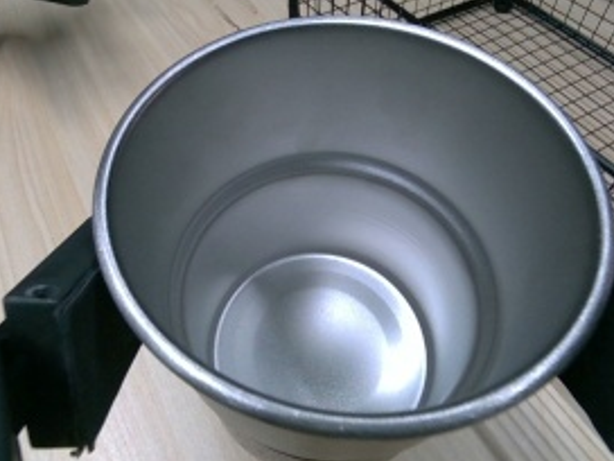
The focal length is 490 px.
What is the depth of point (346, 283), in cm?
13.0
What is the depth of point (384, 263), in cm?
12.5
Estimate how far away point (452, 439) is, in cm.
20.6
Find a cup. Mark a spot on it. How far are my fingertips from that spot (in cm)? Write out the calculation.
Where the fingertips would meet: pixel (322, 231), depth ≈ 11.2 cm
Cup: pixel (337, 294), depth ≈ 12.8 cm
Forward = object depth - fingertip depth = 12.8 - 11.2 = 1.6 cm
Right of the fingertips ≈ 0.5 cm
Down from the fingertips ≈ 1.8 cm
Distance = √(forward² + right² + down²) = √(1.6² + 0.5² + 1.8²) = 2.5 cm
